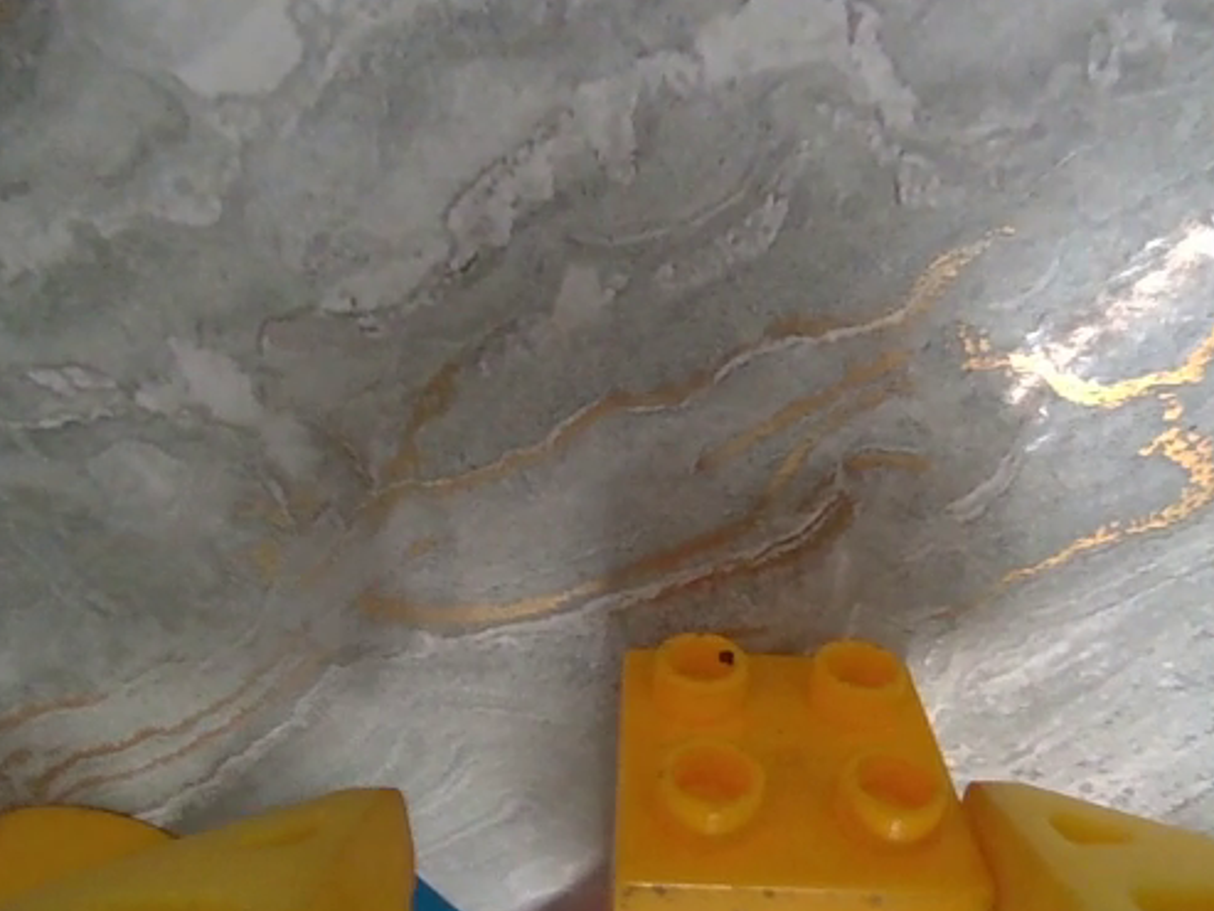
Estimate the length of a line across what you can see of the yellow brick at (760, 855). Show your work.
Physical span ≈ 3.2 cm
Endpoints: (616, 848), (983, 866)
Span in the image = √((983 - 616)² + (866 - 848)²) = 367 px
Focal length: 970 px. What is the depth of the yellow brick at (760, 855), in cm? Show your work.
Distance from the camera = focal length · physical span / span in the image = 970 · 3.2 / 367 = 8.5 cm
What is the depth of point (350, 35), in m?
0.079
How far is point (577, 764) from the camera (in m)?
0.113
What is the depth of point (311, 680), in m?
0.107
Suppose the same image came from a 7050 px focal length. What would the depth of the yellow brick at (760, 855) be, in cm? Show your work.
Distance from the camera = focal length · physical span / span in the image = 7050 · 3.2 / 367 = 61.5 cm
